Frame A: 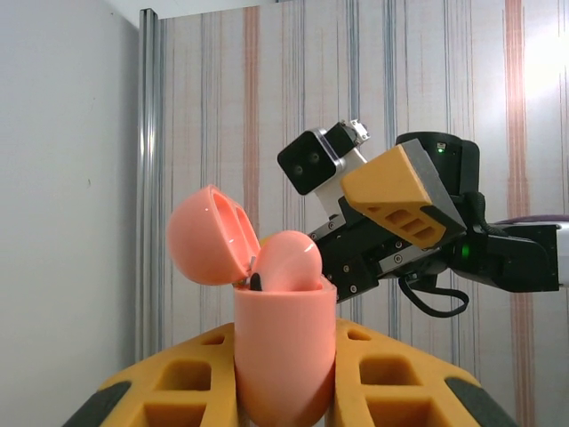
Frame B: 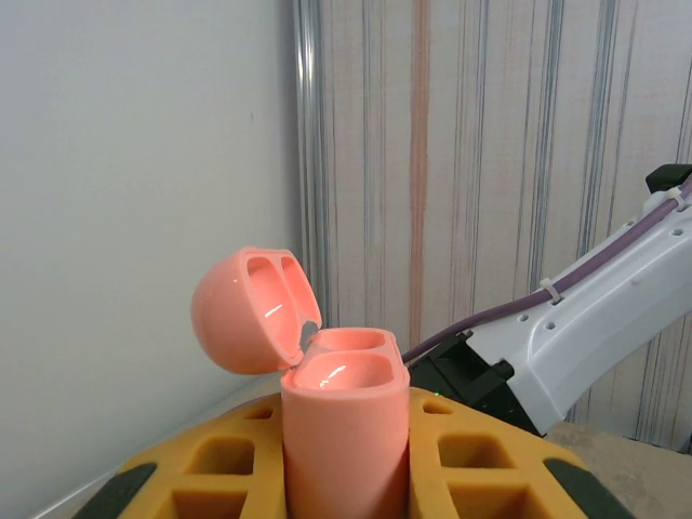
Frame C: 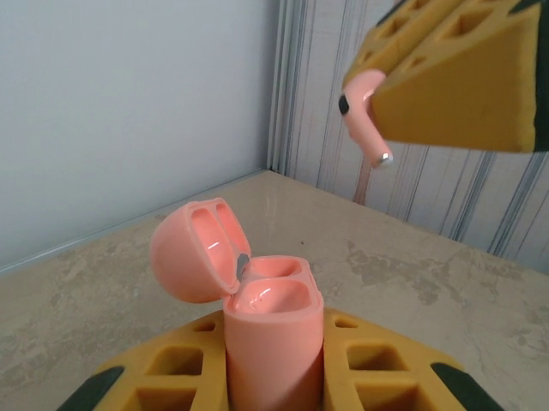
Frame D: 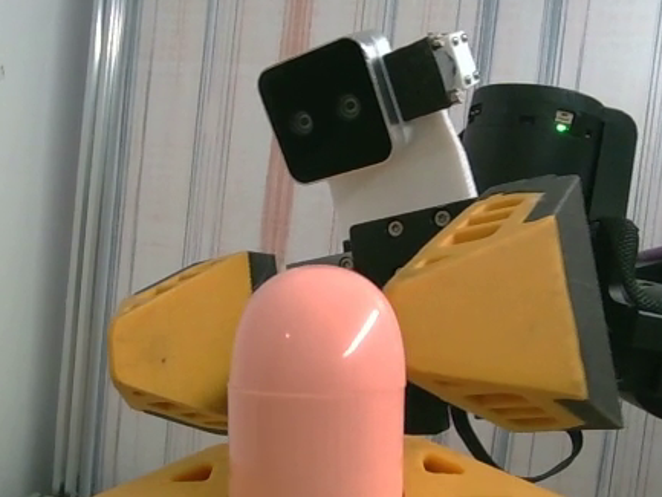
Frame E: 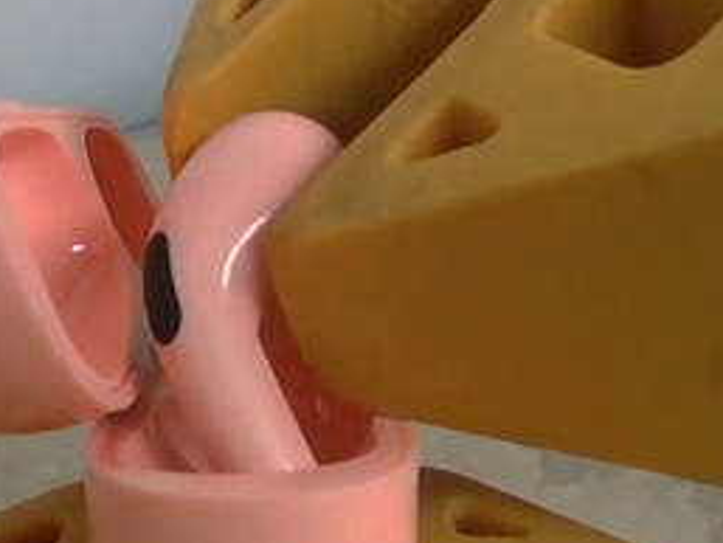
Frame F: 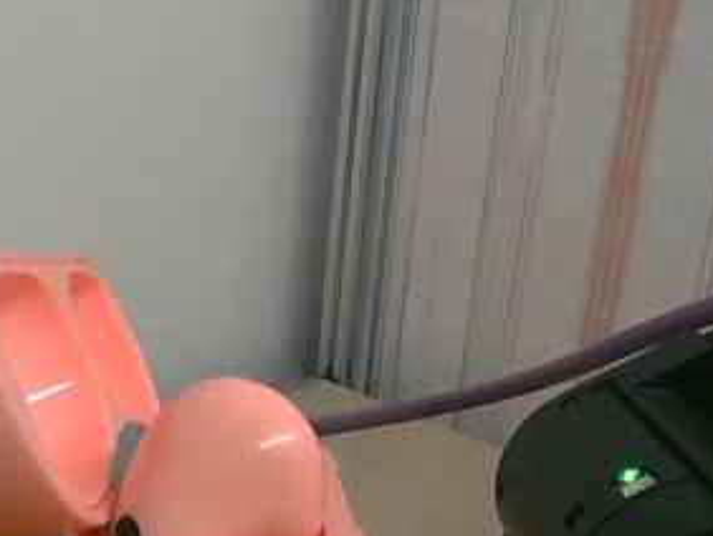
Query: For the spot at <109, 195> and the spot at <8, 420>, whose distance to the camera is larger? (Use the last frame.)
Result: the spot at <109, 195>
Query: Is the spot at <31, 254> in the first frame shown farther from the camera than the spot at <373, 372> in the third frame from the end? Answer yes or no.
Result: yes
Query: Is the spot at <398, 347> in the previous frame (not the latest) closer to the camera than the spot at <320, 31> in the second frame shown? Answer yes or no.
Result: yes
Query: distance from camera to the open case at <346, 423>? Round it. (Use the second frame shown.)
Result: 6 cm
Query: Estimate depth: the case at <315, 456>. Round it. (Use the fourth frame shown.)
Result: 6 cm
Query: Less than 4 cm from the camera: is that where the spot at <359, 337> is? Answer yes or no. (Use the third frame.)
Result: no
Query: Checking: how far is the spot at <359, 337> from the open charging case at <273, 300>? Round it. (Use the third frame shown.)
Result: 2 cm
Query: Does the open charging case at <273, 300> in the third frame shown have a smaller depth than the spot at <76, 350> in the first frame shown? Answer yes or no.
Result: yes
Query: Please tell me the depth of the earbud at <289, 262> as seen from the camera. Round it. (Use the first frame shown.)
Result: 7 cm
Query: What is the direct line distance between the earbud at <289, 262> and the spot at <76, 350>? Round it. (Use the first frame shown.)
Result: 79 cm
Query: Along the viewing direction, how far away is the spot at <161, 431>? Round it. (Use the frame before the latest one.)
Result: 7 cm
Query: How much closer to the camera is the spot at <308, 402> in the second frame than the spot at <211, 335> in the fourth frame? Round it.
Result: 11 cm
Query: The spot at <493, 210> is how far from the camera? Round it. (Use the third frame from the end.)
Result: 14 cm
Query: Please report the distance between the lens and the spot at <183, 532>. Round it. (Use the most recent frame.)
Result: 7 cm
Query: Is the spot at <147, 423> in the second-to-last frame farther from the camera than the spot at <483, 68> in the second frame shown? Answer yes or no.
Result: no
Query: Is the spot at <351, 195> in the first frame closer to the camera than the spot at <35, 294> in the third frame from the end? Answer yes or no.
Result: yes
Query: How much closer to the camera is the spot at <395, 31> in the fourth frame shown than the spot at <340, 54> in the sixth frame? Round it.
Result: 30 cm
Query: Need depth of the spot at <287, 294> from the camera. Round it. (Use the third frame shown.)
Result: 7 cm
